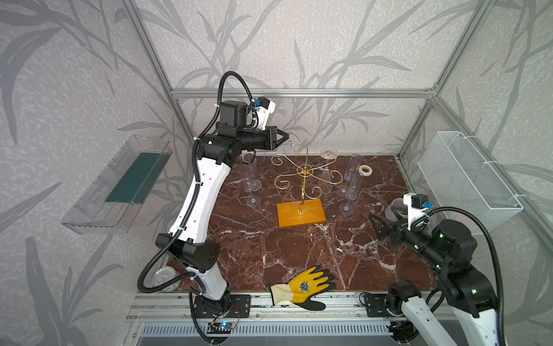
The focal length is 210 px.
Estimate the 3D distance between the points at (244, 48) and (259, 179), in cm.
59.7
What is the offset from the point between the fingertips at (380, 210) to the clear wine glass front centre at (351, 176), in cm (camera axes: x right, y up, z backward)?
1.6, 9.8, -35.5
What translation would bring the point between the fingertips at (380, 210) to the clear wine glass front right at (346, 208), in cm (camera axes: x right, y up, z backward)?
-1.1, -5.3, -35.5
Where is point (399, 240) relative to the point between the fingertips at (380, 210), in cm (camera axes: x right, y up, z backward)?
1.9, -6.7, 7.9
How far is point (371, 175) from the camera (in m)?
1.15
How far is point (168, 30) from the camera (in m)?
0.79
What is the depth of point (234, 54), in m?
0.86
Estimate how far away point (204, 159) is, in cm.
47.3
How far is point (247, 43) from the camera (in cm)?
83.1
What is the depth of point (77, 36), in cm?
56.7
